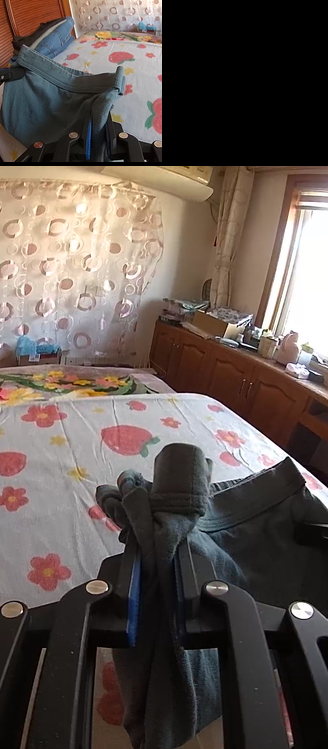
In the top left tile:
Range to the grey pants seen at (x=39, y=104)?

6.3 in

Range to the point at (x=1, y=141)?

8.1 in

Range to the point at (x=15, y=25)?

32.7 in

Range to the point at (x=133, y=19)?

66.8 in

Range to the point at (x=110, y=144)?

2.7 in

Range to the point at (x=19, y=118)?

6.1 in

